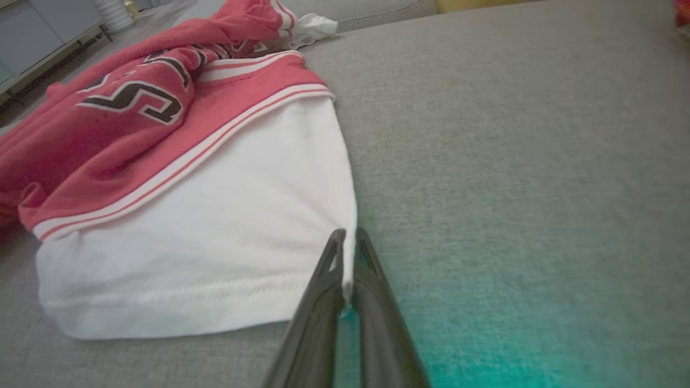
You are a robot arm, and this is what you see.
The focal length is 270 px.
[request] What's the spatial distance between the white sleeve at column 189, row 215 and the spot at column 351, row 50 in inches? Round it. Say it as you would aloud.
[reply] seven inches
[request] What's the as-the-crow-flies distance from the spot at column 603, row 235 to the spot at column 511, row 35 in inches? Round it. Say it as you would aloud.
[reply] six inches
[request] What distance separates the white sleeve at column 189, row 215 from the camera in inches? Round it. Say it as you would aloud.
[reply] five inches
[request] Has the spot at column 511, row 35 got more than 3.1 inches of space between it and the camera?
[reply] yes
